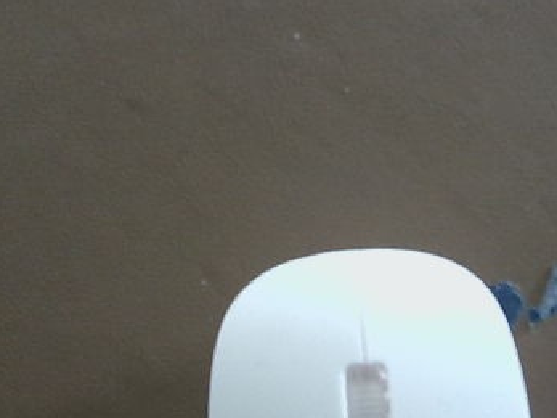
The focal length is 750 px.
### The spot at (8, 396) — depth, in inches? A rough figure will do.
6 in.

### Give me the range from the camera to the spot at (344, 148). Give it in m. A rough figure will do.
0.16 m.

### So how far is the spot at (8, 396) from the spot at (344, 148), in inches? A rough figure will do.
3 in.

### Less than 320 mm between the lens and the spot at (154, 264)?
Yes.

